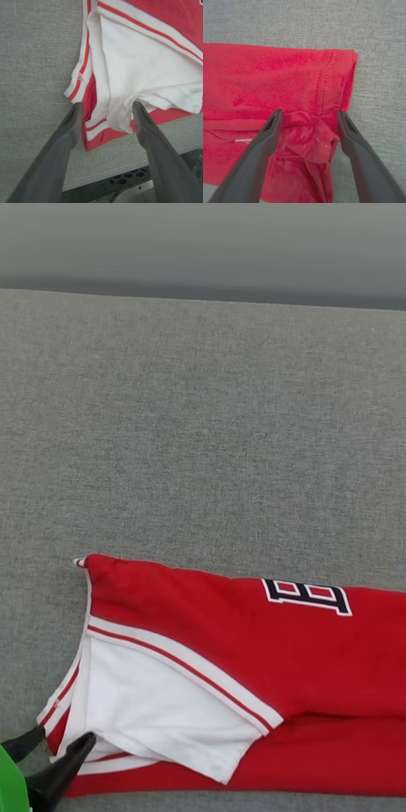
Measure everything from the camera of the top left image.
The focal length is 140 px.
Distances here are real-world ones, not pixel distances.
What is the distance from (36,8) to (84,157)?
13.3cm

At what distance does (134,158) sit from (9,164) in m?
0.116

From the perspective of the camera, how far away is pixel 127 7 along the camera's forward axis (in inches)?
5.01

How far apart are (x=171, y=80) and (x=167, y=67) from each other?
0.016 metres

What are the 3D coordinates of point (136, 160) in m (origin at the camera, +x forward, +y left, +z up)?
(0.153, -0.039, -0.064)

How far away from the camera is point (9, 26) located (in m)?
0.099

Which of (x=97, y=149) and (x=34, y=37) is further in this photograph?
(x=97, y=149)

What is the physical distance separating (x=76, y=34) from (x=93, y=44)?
0.016 m

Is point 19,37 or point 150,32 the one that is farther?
point 150,32

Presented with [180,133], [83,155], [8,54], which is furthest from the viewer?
[180,133]

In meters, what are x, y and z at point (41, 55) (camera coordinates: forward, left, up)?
(0.107, 0.047, 0.036)

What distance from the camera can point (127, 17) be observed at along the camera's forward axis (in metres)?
0.127

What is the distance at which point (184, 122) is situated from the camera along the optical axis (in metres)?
0.172

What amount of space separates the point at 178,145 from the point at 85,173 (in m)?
0.121

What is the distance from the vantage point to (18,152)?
0.107 m

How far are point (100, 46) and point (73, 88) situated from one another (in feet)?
0.148

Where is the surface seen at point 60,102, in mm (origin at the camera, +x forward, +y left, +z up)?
(114, 34, -1)

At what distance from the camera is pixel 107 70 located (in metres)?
0.122

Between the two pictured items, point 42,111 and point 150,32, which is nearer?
point 42,111

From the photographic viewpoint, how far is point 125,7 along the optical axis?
0.416 ft

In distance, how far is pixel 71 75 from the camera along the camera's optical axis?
0.116 m

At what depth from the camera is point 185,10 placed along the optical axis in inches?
6.09

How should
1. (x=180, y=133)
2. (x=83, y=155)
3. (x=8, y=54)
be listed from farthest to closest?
(x=180, y=133) > (x=83, y=155) > (x=8, y=54)
